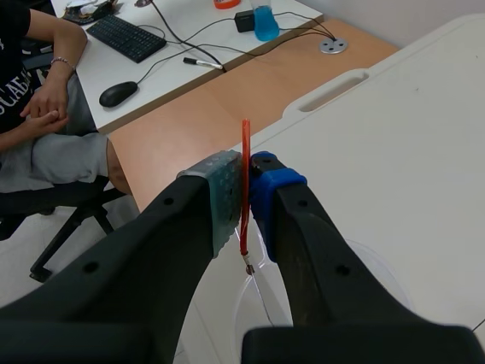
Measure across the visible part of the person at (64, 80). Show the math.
Actual size ≈ 53.7 cm
Opposite edges: (64, 20), (64, 183)
Apparent size = 183 - 20 = 163 px
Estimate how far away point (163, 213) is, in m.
0.083
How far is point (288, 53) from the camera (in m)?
0.889
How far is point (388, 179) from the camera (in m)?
0.323
